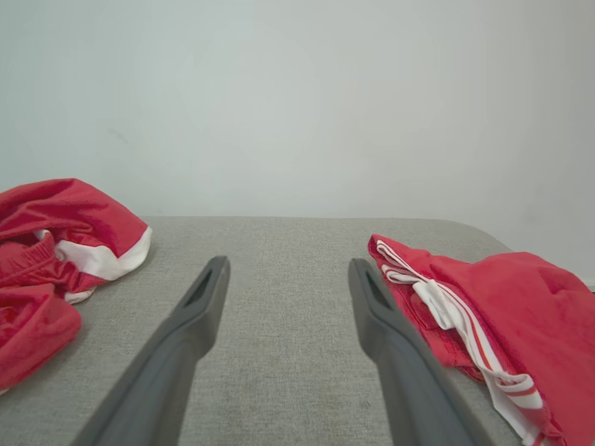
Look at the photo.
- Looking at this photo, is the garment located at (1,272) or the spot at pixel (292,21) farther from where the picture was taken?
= spot at pixel (292,21)
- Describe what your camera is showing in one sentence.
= Red fabric items with white trim lie at the left and right of a grey, cloth-textured surface in front of a pale wall, with two dark gripper fingers in the foreground.
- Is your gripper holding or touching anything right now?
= No, there is nothing between the gripper's open fingers.
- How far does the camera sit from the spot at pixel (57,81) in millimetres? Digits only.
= 508
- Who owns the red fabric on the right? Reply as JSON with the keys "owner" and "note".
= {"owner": null, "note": "The photo doesn't show who owns it, so I can't tell."}
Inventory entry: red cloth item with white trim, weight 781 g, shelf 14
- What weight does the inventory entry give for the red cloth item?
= The entry gives its weight as 781 g.
